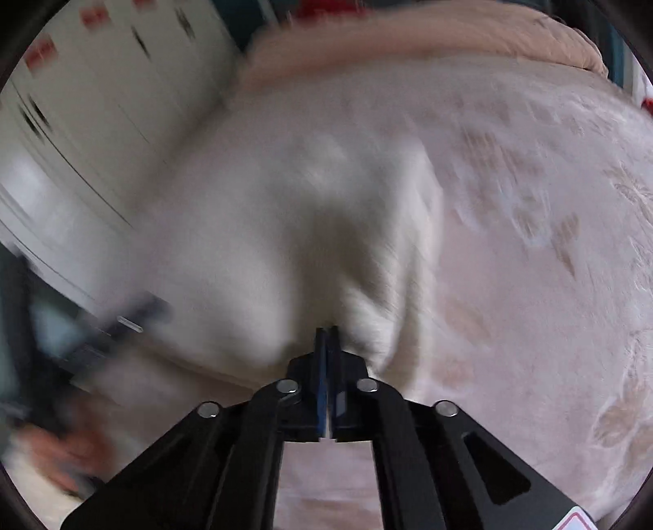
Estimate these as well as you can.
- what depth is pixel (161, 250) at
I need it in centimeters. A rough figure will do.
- It's roughly 40 cm from the lens.
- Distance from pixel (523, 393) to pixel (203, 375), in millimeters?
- Approximately 279 mm.
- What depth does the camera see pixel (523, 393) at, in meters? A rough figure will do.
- 0.12 m from the camera.
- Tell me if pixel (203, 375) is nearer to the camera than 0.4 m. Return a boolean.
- True
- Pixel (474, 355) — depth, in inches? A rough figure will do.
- It's 6 in away.
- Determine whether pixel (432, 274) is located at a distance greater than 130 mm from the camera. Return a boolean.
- True
